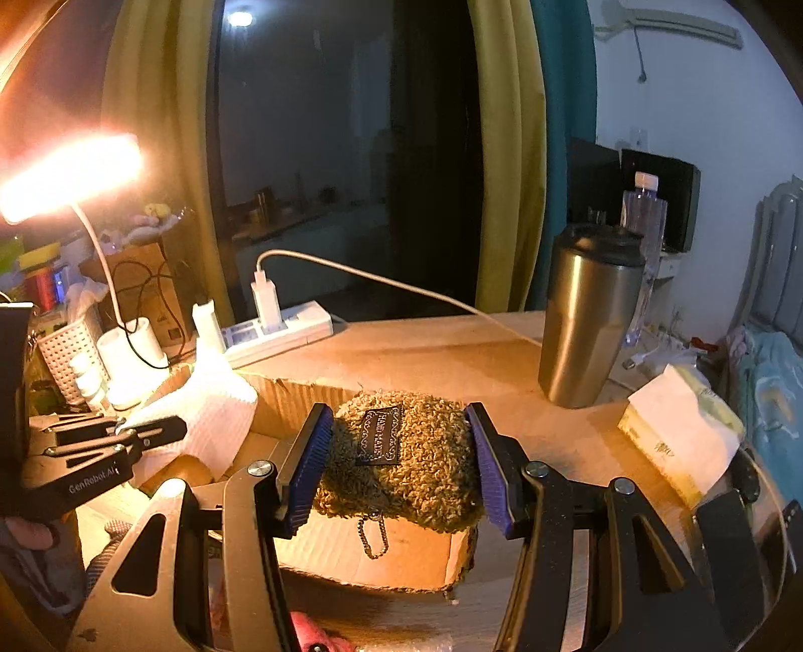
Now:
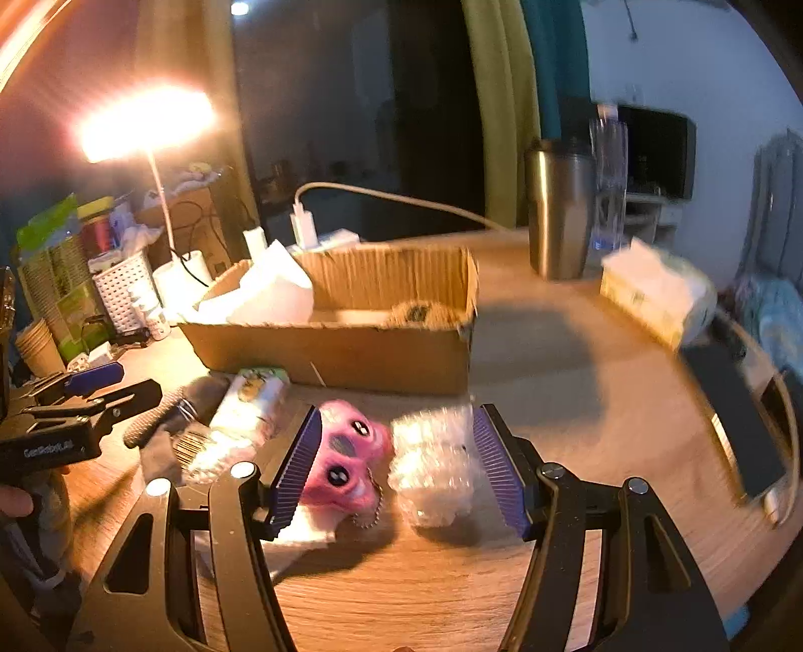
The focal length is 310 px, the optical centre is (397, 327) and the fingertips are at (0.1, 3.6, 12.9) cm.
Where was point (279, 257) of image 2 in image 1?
[221, 375]
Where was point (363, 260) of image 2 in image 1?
[325, 398]
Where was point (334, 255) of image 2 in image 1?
[289, 385]
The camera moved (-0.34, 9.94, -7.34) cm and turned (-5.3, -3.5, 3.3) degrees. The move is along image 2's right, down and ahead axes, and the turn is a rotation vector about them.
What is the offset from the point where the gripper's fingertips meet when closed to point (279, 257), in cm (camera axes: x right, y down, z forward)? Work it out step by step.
Match in image 1: (221, 375)
Lens distortion: too large to triangulate
Depth ≈ 30.5 cm
Right of the camera ≈ -12.5 cm
Down from the camera ≈ -7.4 cm
From the fingertips = (right, down, depth) − fingertips = (-12.5, -7.4, 30.5) − (0.1, 3.6, 12.9) = (-12.6, -11.0, 17.6) cm
If I closed now, would that point be between the fingertips? no
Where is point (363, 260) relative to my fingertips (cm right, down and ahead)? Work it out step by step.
Match in image 1: (325, 398)
Lens distortion: small
With the camera's turn undone = (325, 398) rotated by (5.3, 3.5, -3.3) degrees = (349, 371)
Disparity in y = 371 − 260 = 111 px
Pixels from centre = 371 − 327 = 44 px
Depth = (focal length × move down − pixels from centre × move ahead) / disparity = (310 × 9.94 − 44 × (-7.34)) / 111 = (3081.4 − (-322.96)) / 111 = 3404.36 / 111 = 30.7 cm
Right of the camera ≈ -3.5 cm
Down from the camera ≈ -6.8 cm
From the fingertips = (right, down, depth) − fingertips = (-3.5, -6.8, 30.7) − (0.1, 3.6, 12.9) = (-3.6, -10.4, 17.8) cm
If I closed now, would that point be between the fingertips? no
